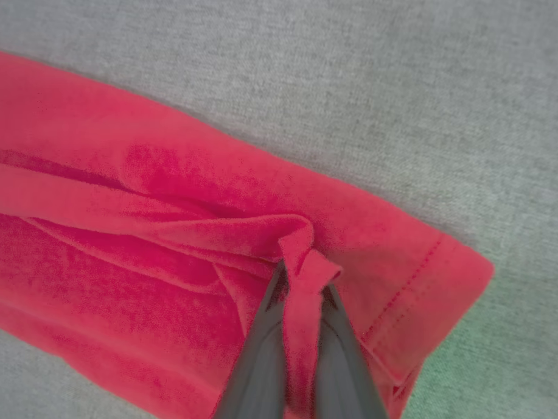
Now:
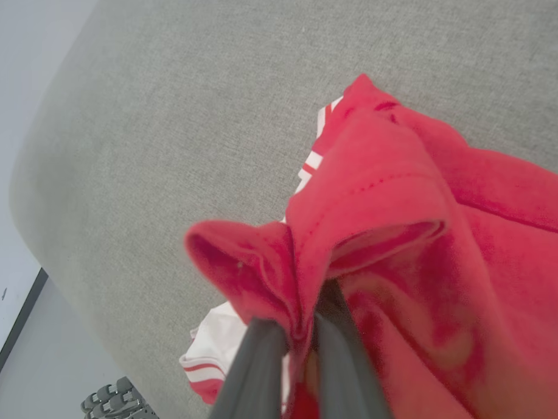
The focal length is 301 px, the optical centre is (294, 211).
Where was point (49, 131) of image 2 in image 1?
out of view
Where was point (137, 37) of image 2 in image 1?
out of view
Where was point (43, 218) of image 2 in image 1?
out of view
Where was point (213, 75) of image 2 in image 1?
out of view
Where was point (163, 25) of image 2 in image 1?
out of view
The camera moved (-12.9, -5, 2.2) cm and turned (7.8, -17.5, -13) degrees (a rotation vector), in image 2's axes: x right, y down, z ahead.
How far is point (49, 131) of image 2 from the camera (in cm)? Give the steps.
In image 1: out of view, so can't triangulate
Estimated depth ≈ 34.1 cm
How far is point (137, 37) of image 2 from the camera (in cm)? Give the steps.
In image 1: out of view, so can't triangulate
Estimated depth ≈ 30.4 cm
